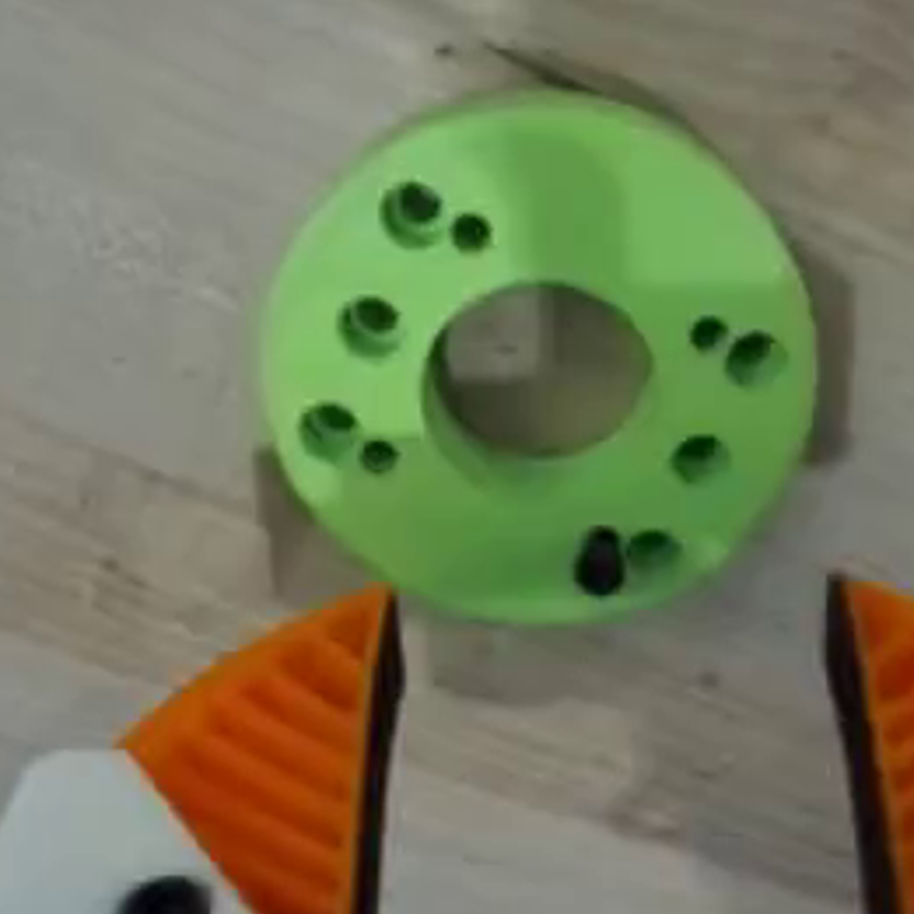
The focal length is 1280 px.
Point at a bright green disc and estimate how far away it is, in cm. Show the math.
Position in the image: (541, 187)
Edges: (340, 186), (744, 539)
Size in pixels = sqrt((744 - 340)^2 + (539 - 186)^2) = 536 px
Actual size ≈ 8.6 cm
Distance from the camera = focal length * actual size / size in pixels = 1280 * 8.6 / 536 = 20.5 cm
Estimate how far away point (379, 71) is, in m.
0.199
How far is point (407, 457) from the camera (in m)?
0.207
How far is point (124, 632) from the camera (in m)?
0.245
